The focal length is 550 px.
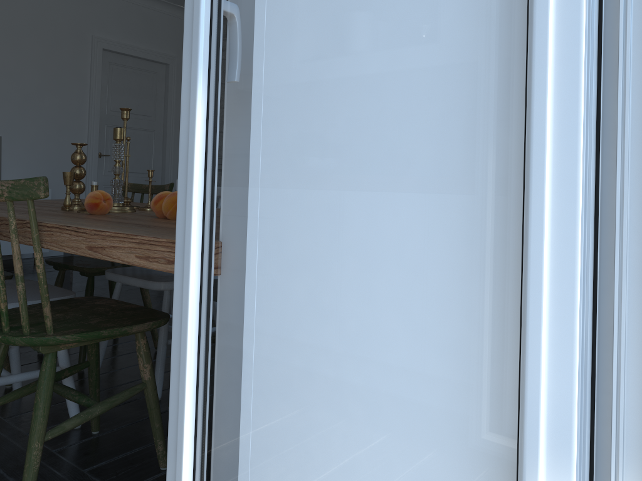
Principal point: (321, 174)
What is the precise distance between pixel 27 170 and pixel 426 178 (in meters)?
12.7

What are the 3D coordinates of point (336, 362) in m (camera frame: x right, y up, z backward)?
(0.43, -5.30, -15.59)

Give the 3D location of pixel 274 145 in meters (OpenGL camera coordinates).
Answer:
(-1.35, 0.85, -16.16)

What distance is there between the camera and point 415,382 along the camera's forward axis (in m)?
15.6

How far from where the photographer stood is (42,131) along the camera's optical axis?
5837 millimetres

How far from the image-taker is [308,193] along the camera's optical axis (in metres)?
16.4

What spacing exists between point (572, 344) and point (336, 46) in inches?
642

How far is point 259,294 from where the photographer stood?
50.9 feet

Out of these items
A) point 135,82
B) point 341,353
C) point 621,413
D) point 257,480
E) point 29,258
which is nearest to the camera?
point 621,413

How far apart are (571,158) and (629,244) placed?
0.09m

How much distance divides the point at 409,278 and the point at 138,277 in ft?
48.8

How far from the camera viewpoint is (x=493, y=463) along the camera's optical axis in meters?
14.7

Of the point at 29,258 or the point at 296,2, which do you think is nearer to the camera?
the point at 29,258

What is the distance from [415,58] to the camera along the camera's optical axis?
54.4 feet

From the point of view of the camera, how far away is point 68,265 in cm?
247

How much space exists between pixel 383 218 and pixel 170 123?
10547 millimetres

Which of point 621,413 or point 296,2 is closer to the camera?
point 621,413

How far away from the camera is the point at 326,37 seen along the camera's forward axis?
53.2ft

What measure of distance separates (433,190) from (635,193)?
16624 mm

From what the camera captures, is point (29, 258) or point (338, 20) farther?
point (338, 20)

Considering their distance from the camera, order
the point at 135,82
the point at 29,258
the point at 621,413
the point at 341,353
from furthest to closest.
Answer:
the point at 341,353 > the point at 135,82 > the point at 29,258 > the point at 621,413

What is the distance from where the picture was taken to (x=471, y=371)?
15.6 meters

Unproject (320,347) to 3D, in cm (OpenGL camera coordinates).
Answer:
(-1, -491, -1564)
